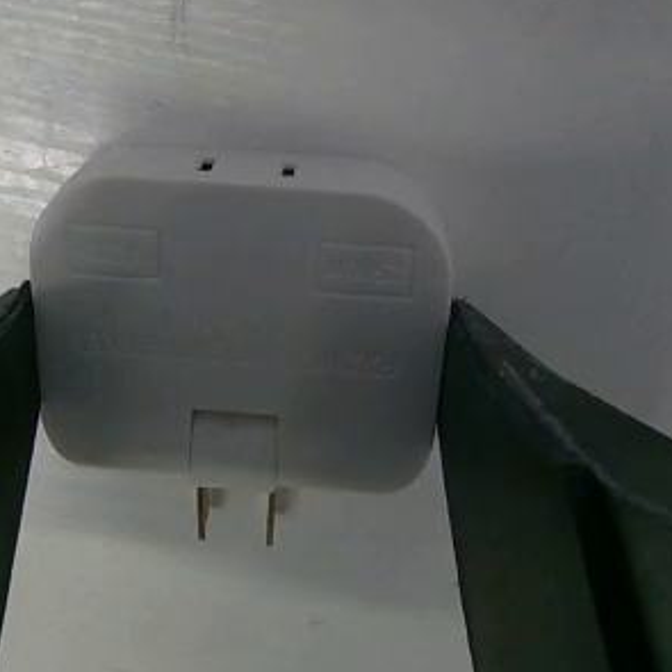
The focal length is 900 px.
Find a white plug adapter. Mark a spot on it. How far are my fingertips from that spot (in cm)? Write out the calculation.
Where the fingertips would meet: pixel (245, 317), depth ~ 14.9 cm
White plug adapter: pixel (235, 345), depth ~ 13.6 cm
Ahead = object depth - fingertip depth = 13.6 - 14.9 = -1.3 cm
Right of the fingertips ~ -0.1 cm
Down from the fingertips ~ 0.3 cm
Total distance = sqrt(ahead**2 + right**2 + down**2) = sqrt((-1.3)**2 + (-0.1)**2 + 0.3**2) = 1.3 cm
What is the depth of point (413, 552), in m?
0.170
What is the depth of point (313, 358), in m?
0.136
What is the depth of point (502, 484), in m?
0.102
